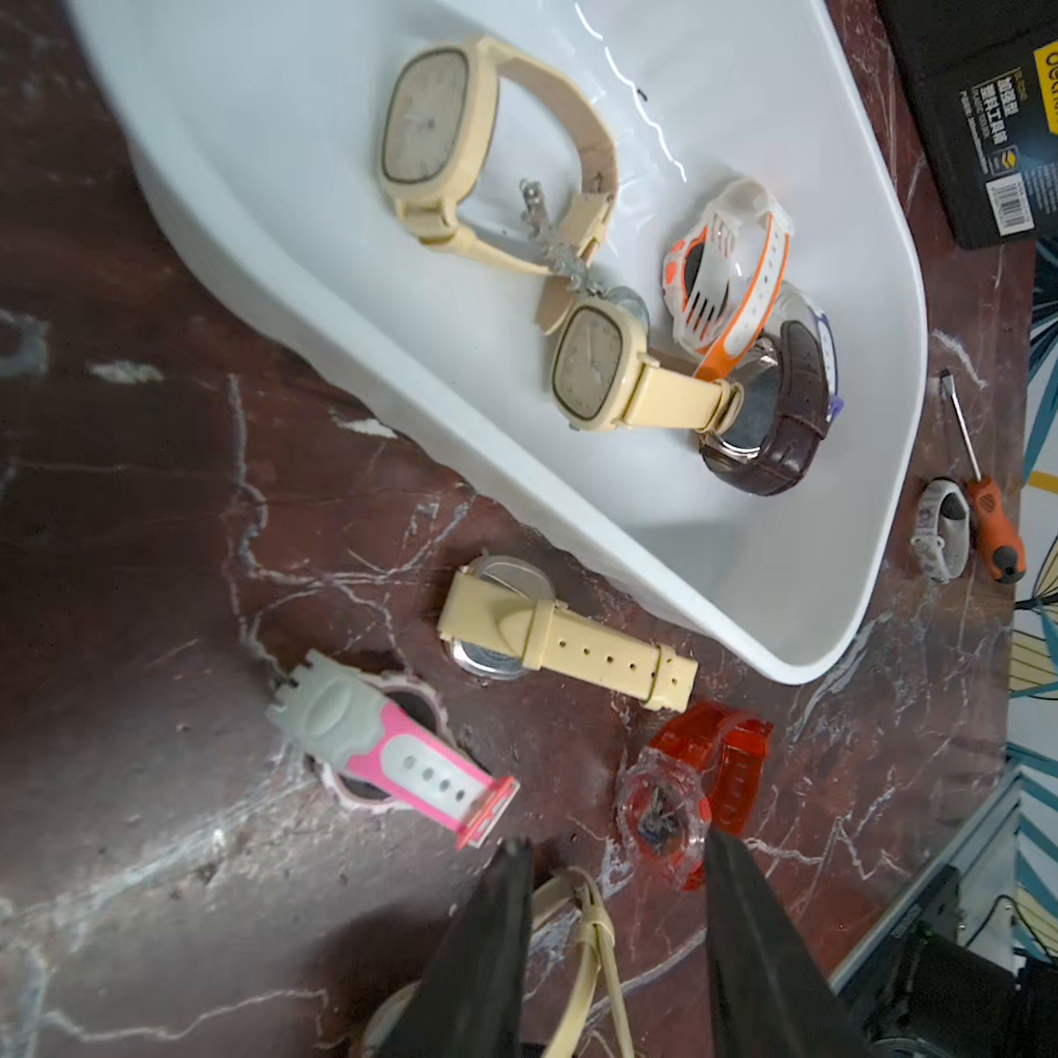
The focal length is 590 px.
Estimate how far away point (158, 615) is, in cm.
12.8
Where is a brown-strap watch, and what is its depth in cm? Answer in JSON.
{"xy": [778, 413], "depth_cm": 18.9}
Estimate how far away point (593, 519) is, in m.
0.123
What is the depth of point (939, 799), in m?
0.480
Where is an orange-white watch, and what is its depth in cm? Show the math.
Pixel: (727, 265)
Endpoints: (683, 237), (771, 313)
Span in the image = √((771 - 683)² + (313 - 237)²) = 116 px
Physical span ≈ 4.4 cm
Distance from the camera = focal length × physical span / span in the image = 590 × 4.4 / 116 = 22.4 cm
